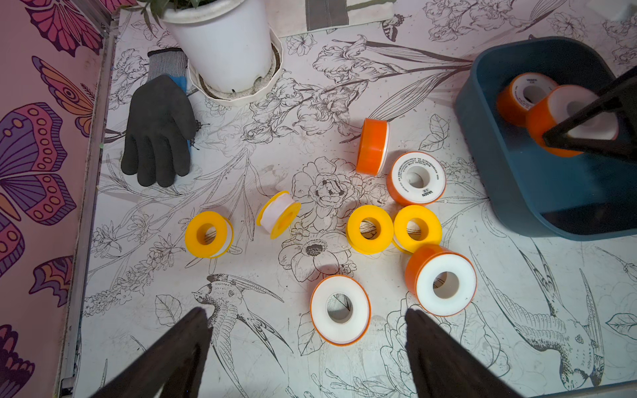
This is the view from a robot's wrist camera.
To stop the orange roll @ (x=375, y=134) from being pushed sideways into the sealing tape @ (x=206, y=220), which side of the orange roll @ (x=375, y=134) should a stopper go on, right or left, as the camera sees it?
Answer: left
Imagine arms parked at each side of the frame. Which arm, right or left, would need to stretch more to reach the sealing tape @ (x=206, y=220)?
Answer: right
